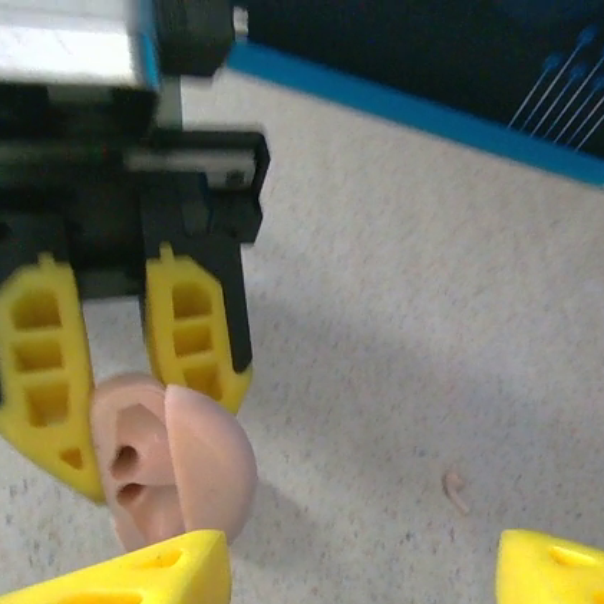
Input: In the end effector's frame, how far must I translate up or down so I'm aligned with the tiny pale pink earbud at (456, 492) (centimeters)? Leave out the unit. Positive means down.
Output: 20.8
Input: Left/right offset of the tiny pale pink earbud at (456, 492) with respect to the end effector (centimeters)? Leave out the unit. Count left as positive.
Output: -7.3
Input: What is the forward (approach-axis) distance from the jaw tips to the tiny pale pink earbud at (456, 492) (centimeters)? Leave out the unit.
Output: 26.0
